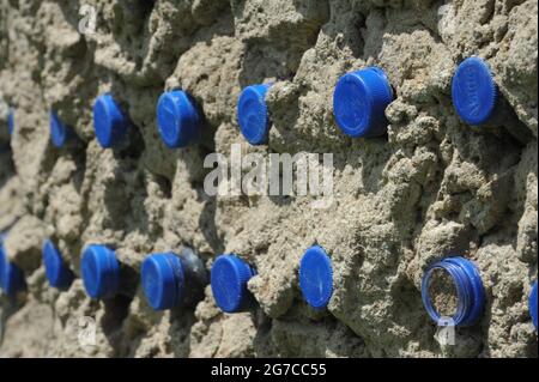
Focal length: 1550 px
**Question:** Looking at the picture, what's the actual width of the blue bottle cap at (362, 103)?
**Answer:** I'd put it at 1.2 in.

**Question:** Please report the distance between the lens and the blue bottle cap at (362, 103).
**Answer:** 25.8 in, roughly.

